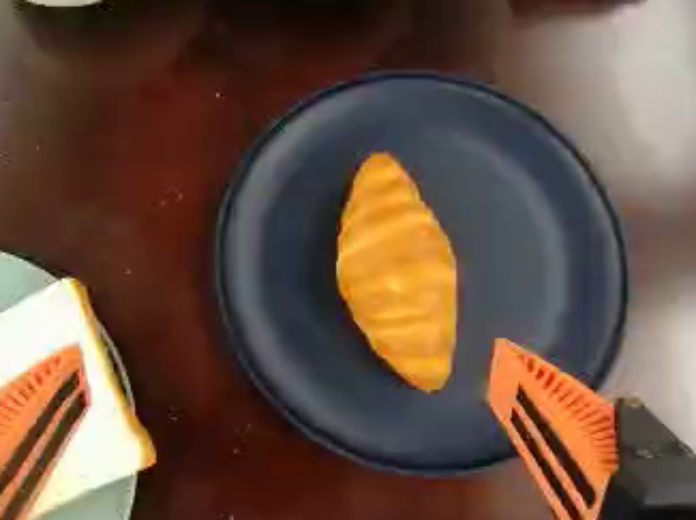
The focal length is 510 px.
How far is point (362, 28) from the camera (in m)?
0.378
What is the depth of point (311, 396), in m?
0.302
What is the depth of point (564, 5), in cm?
38.5
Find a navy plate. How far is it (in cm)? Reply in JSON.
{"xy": [521, 208], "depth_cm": 33.9}
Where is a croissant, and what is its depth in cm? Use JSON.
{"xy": [392, 266], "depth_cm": 28.4}
